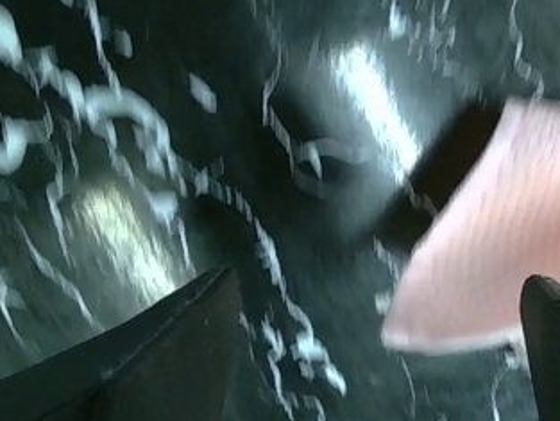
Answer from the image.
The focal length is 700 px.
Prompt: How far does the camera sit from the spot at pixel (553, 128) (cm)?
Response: 21.5 centimetres.

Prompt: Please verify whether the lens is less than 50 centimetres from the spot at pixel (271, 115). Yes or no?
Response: Yes

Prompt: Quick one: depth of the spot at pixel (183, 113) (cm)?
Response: Estimated at 23.1 centimetres.

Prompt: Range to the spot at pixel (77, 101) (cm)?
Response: It's about 22.8 centimetres away.

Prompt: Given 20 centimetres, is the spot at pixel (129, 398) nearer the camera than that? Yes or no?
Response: Yes

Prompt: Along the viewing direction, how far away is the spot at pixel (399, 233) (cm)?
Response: Its depth is about 24.4 centimetres.

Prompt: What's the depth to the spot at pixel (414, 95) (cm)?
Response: Roughly 23.4 centimetres.

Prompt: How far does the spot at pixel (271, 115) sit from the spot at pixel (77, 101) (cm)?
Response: About 6.0 centimetres apart.

